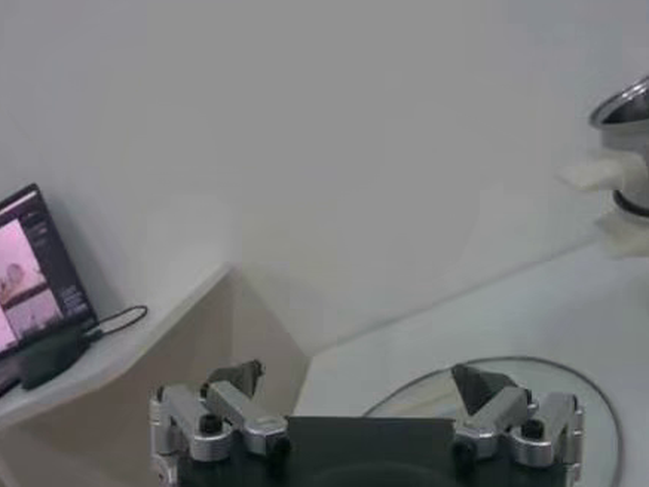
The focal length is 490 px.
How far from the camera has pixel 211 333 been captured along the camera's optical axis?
0.877 meters

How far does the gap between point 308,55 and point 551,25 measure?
1.107 ft

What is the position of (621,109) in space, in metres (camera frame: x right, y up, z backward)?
(0.281, 0.127, -0.452)

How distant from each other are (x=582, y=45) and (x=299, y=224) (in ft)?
1.567

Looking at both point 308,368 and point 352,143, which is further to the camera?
point 308,368

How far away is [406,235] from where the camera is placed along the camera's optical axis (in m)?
0.764

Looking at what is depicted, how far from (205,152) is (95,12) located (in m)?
0.268

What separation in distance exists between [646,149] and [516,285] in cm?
39.7

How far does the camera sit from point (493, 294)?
0.707 metres

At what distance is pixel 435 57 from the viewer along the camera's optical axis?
68.7 cm

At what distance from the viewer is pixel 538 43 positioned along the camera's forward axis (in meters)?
0.655

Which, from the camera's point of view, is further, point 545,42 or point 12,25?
point 12,25

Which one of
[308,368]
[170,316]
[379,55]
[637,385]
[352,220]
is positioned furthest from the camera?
[308,368]

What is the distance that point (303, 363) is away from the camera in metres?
0.858

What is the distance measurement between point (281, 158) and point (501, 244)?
36.5 centimetres

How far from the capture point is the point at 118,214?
2.797ft

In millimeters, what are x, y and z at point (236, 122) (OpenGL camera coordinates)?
(-136, 188, -769)

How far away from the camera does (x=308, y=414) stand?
0.659 metres

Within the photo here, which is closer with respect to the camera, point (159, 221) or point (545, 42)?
point (545, 42)

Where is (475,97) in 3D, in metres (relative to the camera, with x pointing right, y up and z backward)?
(0.216, 0.208, -0.691)

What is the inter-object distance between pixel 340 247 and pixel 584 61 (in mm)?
435

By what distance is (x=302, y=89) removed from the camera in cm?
73.6

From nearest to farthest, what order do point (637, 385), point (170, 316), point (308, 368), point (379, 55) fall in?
point (637, 385)
point (170, 316)
point (379, 55)
point (308, 368)
